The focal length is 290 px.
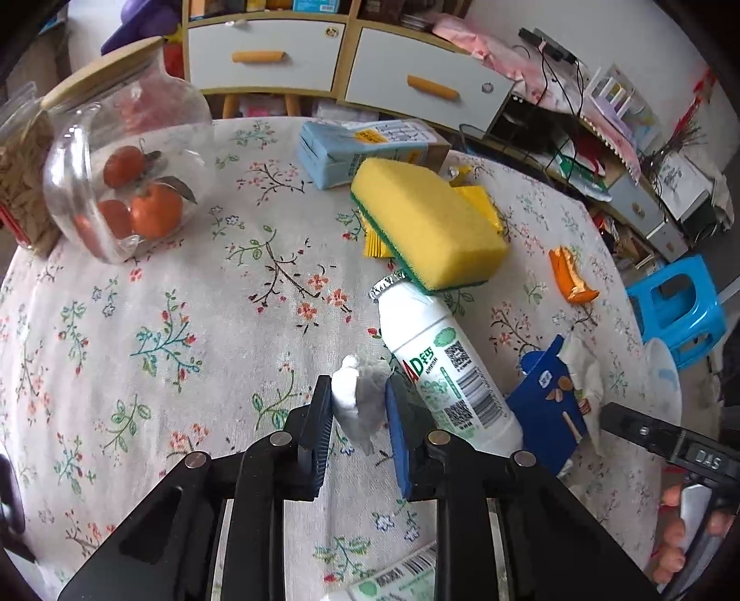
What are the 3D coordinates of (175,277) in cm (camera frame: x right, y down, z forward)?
(-11.2, -2.0, 14.3)

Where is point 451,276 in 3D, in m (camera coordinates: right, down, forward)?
(0.042, -0.016, 0.128)

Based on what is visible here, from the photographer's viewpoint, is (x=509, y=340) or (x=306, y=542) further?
(x=509, y=340)

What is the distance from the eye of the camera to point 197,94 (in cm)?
11.9

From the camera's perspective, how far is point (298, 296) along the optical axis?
0.512 ft

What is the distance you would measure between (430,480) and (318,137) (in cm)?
20.2

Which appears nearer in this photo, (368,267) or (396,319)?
(396,319)

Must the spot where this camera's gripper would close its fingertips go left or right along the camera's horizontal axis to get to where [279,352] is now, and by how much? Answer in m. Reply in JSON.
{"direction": "left", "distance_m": 0.042}

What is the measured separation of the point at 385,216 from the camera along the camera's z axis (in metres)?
0.142

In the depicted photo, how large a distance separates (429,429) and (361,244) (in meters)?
0.131

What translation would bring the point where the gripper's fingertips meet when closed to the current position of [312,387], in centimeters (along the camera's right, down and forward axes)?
(-2.4, 0.4, 0.6)

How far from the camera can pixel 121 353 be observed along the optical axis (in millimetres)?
116

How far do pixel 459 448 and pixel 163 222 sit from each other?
0.194m

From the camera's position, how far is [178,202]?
0.484 feet

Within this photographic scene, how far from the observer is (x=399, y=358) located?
139mm

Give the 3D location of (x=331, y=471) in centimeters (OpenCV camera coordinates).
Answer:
(-1.5, 7.7, 12.0)

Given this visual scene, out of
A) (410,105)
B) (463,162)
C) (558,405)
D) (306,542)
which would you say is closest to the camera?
(306,542)

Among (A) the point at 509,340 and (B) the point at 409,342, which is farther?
(A) the point at 509,340

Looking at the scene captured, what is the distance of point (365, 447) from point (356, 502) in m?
0.031

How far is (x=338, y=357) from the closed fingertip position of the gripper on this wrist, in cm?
2.2

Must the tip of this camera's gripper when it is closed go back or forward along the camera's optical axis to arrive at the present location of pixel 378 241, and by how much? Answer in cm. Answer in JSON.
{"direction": "forward", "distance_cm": 4.3}

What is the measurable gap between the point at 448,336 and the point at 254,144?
0.226 meters

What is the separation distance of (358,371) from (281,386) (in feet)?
0.167

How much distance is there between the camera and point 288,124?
22.9 cm

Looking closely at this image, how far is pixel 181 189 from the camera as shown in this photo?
147 mm

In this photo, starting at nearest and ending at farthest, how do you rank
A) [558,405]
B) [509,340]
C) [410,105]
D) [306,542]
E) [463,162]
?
[306,542]
[558,405]
[509,340]
[463,162]
[410,105]

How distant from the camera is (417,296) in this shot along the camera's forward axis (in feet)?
0.442
